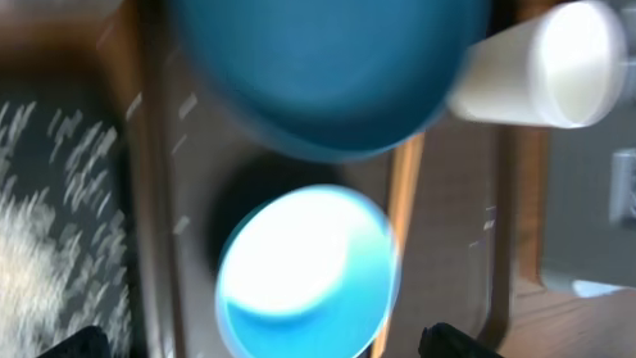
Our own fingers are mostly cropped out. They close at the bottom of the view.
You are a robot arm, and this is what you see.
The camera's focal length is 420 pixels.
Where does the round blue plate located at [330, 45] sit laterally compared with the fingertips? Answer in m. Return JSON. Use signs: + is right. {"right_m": 0.05}
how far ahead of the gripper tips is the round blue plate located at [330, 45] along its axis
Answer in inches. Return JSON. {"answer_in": 9}
